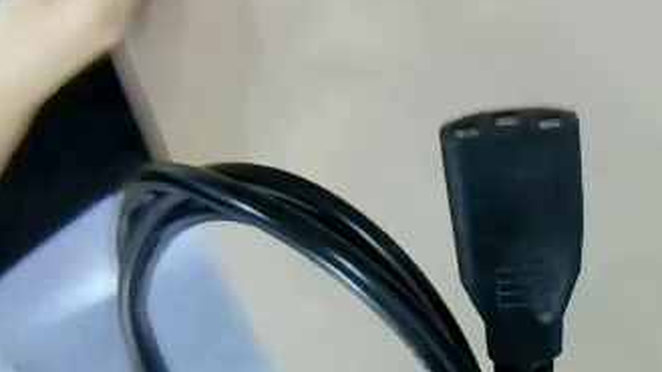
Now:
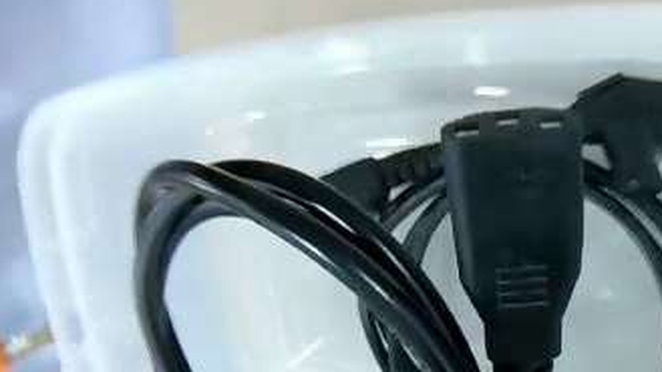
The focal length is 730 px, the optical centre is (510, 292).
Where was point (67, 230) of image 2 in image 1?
out of view
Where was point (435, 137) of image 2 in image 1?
out of view
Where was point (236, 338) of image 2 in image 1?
out of view
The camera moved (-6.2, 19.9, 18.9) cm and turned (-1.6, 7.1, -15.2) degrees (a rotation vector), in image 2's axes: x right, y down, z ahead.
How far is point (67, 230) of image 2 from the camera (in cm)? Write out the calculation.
Match in image 1: out of view, so can't triangulate
Depth by eye ≈ 27.6 cm
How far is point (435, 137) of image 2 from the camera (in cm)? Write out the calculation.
Match in image 1: out of view, so can't triangulate
Depth by eye ≈ 30.0 cm
